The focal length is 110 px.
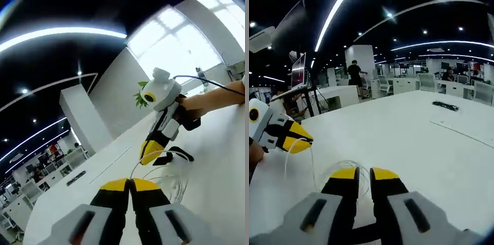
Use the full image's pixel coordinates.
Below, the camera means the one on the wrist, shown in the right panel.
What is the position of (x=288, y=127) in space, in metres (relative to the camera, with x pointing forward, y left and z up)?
(0.151, 0.149, -0.010)

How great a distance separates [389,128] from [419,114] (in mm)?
167

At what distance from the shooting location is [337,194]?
62mm

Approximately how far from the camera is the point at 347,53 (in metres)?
4.294

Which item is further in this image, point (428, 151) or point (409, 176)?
point (428, 151)

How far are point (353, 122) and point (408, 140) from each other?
22.5cm

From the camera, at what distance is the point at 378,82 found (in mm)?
3412

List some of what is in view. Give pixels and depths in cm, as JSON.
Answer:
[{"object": "white desktop", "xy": [416, 133], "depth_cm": 29.3}]

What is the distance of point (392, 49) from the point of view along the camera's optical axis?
4.789m

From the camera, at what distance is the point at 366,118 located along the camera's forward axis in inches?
17.01

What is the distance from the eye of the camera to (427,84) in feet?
6.552

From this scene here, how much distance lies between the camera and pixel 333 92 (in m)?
1.889

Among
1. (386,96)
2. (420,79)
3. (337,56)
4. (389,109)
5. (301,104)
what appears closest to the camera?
(389,109)

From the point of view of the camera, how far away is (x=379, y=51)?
502.1 cm

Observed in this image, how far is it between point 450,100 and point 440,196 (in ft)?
2.251

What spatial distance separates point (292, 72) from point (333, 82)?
201.20 inches

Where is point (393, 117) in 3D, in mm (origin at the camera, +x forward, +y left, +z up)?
(409, -83, 19)

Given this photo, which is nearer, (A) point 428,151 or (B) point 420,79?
(A) point 428,151
